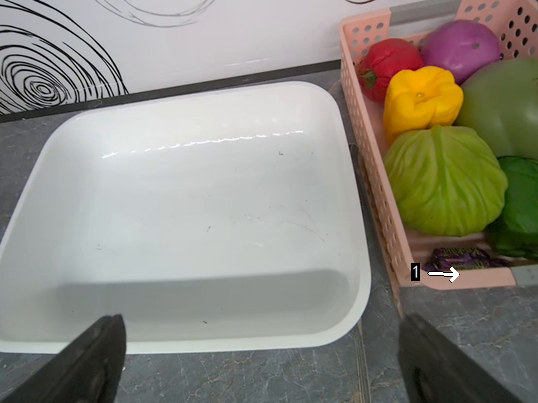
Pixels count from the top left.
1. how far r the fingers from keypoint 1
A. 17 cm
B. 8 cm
A
